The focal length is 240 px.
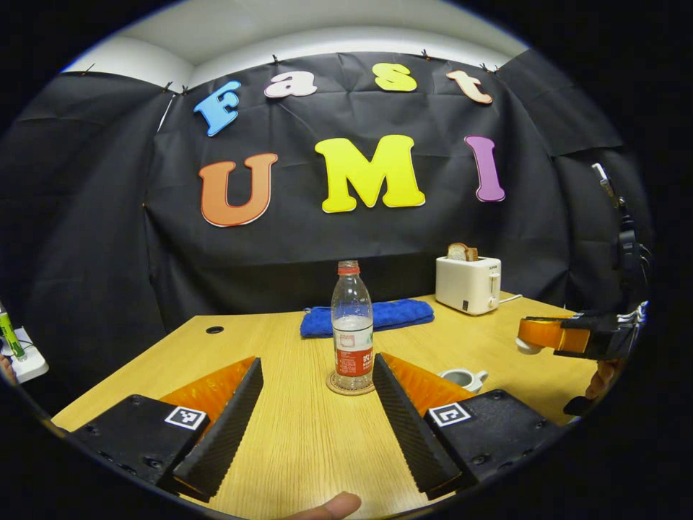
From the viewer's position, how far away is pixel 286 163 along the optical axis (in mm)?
680

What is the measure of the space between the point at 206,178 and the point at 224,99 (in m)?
0.466

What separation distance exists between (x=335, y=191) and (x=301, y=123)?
1.119ft

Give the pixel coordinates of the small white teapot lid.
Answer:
[525, 349]

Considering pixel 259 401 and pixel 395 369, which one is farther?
pixel 259 401

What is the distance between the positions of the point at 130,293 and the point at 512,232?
4.464 ft

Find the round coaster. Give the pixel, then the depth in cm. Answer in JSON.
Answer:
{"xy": [343, 391], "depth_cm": 27.9}

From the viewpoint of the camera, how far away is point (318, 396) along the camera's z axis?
271 millimetres

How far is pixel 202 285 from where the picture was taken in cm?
66.1

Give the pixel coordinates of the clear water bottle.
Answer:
[352, 325]

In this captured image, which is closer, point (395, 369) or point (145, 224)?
point (395, 369)

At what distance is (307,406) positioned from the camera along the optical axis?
246mm

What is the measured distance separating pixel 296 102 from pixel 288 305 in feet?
2.831

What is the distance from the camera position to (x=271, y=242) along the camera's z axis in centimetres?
67.2

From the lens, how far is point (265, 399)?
0.847 ft

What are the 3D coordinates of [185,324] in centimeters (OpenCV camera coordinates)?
(-47.3, 22.1, 53.2)

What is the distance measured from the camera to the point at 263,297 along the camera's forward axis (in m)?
0.685

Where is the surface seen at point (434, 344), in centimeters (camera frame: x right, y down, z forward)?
(18.4, 19.2, 41.1)

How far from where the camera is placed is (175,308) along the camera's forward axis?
64.2 centimetres

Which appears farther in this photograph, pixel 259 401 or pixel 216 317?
pixel 216 317
